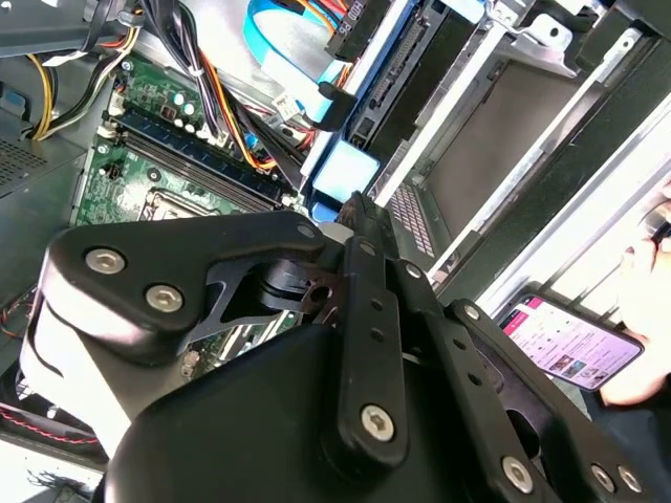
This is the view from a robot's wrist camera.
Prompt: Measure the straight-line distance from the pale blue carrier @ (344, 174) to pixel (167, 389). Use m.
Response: ~0.142m

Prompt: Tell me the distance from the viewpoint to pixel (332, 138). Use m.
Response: ~0.195m

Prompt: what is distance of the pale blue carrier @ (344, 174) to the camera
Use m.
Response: ~0.193m

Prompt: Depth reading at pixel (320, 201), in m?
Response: ~0.200m

